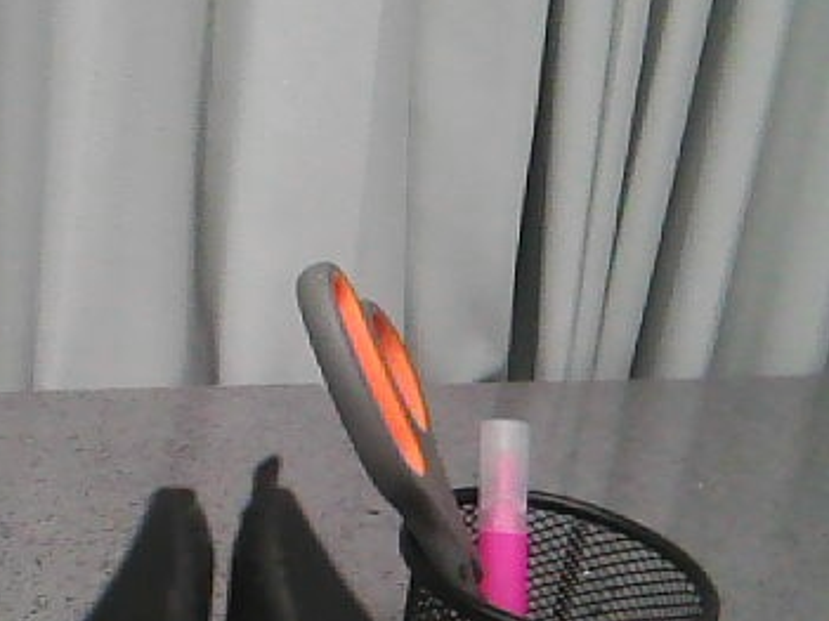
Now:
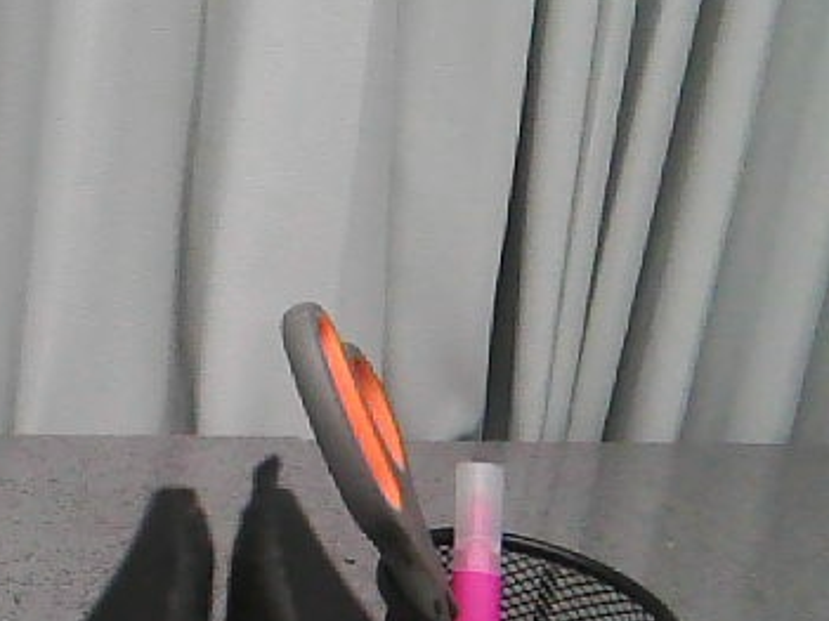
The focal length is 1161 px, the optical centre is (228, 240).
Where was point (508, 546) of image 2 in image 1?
[535, 504]
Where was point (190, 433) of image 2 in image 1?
[210, 383]
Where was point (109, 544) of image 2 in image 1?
[130, 501]
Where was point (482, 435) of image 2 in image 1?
[507, 375]
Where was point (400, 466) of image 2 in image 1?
[421, 425]
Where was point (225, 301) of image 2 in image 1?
[242, 250]
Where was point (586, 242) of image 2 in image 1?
[611, 178]
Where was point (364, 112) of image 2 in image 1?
[380, 52]
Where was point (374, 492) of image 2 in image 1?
[394, 455]
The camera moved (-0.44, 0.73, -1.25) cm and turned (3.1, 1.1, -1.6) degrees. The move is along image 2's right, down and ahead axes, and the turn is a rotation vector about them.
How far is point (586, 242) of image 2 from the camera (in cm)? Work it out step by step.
Match in image 1: (611, 178)
Lens distortion: small
Without the rotation = (611, 178) rotated by (-3.1, -1.1, 1.6) degrees = (587, 251)
Disparity in y = 251 - 242 = 9 px, too small to triangulate
Estimated depth ≈ 80.6 cm
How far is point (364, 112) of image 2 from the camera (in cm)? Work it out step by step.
Match in image 1: (380, 52)
Lens distortion: small
Without the rotation = (380, 52) rotated by (-3.1, -1.1, 1.6) degrees = (361, 120)
Disparity in y = 120 - 112 = 8 px, too small to triangulate
Estimated depth ≈ 68.7 cm
